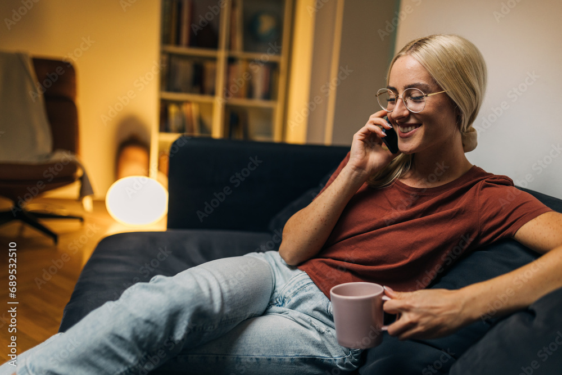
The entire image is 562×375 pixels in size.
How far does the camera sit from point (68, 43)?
3.36m

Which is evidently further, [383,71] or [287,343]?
[383,71]

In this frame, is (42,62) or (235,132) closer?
(42,62)

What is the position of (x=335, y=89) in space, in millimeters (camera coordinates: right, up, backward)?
(307, 557, -2535)

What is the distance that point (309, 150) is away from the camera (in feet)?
5.96

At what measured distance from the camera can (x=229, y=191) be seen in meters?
1.78

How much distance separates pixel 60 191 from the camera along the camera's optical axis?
3445mm

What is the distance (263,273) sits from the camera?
3.27 ft

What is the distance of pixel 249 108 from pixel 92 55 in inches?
49.9

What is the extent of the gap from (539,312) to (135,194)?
94.6 inches

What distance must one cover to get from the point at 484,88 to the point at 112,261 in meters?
1.11

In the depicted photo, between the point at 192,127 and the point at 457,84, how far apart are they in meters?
2.74

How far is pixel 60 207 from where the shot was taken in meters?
3.24

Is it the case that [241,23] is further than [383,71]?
Yes

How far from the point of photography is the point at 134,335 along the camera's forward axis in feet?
2.50

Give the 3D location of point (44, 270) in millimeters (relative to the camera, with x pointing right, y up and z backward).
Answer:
(-1121, -394, -2117)

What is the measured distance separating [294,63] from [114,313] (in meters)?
2.96

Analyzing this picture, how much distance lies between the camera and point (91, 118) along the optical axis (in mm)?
3520

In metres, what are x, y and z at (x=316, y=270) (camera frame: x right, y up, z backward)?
(0.08, -0.19, -1.02)

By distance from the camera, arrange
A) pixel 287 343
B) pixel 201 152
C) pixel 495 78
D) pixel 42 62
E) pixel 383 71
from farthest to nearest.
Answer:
1. pixel 42 62
2. pixel 383 71
3. pixel 201 152
4. pixel 495 78
5. pixel 287 343

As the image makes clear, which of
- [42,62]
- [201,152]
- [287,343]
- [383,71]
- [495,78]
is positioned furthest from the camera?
[42,62]

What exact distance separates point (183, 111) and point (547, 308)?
3062mm

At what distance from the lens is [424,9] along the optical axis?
1780 millimetres
